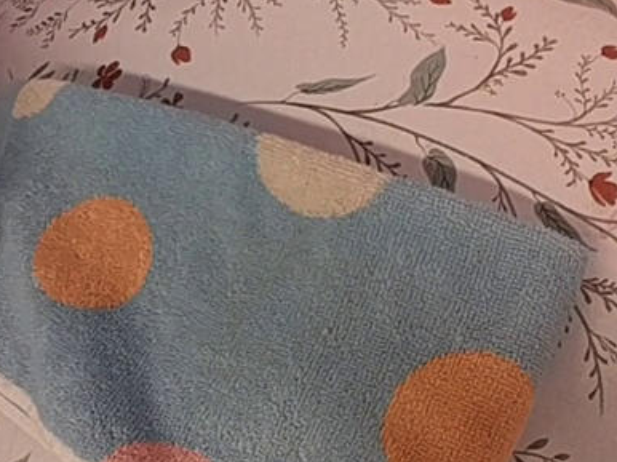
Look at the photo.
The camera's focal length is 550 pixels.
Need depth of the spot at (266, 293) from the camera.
Estimated at 16.1 cm.

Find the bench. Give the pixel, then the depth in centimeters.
I can't find the bench in this picture.

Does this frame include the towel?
yes

